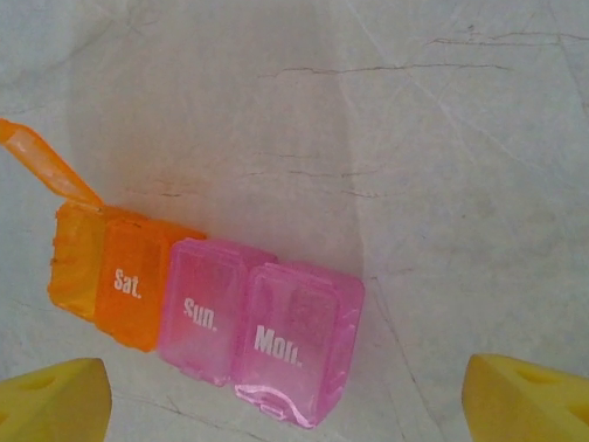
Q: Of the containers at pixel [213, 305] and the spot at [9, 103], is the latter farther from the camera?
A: Yes
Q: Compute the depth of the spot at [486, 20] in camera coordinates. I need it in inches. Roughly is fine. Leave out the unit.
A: 5
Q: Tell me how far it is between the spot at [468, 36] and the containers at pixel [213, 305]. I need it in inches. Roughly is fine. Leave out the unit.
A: 4
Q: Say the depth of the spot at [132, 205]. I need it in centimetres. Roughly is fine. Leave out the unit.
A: 18
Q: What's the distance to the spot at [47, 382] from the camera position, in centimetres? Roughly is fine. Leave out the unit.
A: 8
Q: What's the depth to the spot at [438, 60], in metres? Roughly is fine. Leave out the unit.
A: 0.12
